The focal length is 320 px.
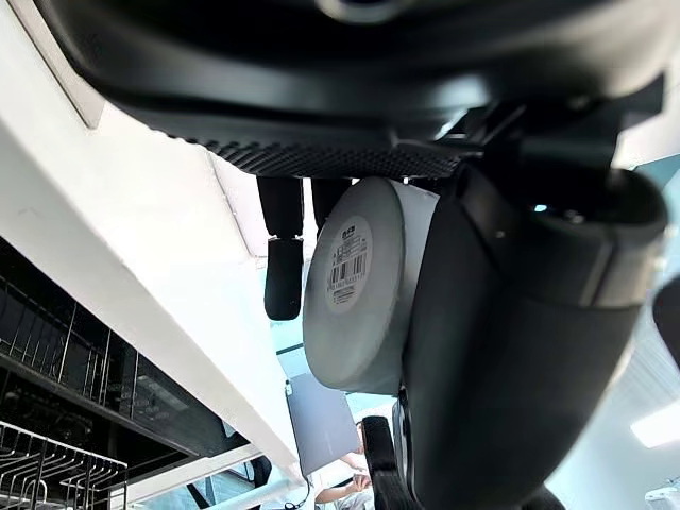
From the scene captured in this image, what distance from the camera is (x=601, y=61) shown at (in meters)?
0.040

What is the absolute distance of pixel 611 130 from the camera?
46 millimetres

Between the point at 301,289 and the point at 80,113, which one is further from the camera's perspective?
the point at 80,113

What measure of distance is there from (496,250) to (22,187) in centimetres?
20.9

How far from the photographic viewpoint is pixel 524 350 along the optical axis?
0.154 ft

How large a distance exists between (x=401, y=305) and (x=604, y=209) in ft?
0.132

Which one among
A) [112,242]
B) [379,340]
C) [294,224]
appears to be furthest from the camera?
[112,242]

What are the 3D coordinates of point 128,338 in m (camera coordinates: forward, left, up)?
(0.244, 0.177, -0.052)

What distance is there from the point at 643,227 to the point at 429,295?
0.105ft

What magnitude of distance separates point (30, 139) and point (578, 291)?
221 millimetres

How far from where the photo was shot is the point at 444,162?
0.081m

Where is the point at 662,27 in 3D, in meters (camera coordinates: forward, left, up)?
(0.038, -0.037, 0.030)

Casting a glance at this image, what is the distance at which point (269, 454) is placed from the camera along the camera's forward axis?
602mm

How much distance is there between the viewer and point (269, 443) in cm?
55.9

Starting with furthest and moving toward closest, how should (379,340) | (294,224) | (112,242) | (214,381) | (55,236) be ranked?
(214,381) > (112,242) > (55,236) > (294,224) > (379,340)

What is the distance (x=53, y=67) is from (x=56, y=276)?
12.0 cm

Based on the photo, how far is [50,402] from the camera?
36.3 centimetres

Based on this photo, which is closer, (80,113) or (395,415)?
(395,415)

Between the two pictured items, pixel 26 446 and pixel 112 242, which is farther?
pixel 26 446

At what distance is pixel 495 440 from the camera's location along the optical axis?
0.054m

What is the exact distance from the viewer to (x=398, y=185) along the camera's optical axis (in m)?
0.084

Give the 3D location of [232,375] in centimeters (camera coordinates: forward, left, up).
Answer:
(37.4, 14.8, -12.3)

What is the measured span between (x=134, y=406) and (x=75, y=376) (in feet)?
0.295
